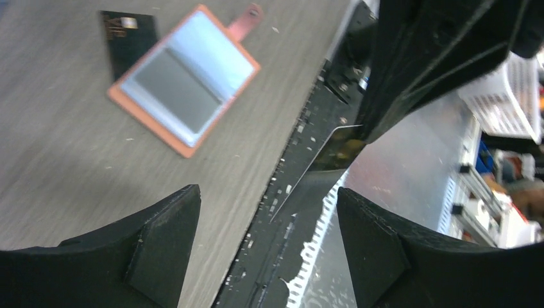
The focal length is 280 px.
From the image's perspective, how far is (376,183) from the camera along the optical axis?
0.515m

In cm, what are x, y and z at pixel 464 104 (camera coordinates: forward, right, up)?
(76.3, 53.5, 14.1)

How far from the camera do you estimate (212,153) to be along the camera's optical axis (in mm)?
336

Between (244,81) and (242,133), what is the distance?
66 millimetres

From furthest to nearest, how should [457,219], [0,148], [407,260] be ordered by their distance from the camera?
1. [457,219]
2. [0,148]
3. [407,260]

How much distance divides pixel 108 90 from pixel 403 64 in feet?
0.885

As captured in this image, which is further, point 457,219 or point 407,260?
point 457,219

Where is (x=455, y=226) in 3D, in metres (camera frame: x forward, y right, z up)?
(0.685, 0.459, -0.178)

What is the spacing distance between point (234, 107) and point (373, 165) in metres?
0.295

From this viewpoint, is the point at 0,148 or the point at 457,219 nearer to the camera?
the point at 0,148

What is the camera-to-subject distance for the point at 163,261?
98 millimetres

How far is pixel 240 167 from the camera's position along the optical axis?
35.7cm

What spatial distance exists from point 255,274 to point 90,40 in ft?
1.060

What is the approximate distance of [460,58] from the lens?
0.421ft

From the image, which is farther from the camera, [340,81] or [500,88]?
[500,88]

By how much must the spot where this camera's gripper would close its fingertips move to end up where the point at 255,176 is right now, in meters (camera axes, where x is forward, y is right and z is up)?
(0.219, -0.019, -0.010)

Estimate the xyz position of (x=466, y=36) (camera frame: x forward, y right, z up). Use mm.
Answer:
(127, 90, 55)

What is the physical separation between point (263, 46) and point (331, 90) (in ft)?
0.454

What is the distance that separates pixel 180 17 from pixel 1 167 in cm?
22.8

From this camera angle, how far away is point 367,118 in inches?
5.97

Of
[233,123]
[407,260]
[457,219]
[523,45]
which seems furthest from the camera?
[457,219]

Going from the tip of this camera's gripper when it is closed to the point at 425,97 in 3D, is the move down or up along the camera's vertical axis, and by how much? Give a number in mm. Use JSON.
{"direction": "up", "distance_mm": 50}

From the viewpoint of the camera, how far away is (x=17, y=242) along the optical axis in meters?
0.231

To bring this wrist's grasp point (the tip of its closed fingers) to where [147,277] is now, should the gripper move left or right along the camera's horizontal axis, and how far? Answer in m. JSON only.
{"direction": "left", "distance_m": 0.035}

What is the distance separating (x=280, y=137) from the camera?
39.6cm

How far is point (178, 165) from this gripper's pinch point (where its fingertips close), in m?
0.192

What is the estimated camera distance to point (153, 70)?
11.54 inches
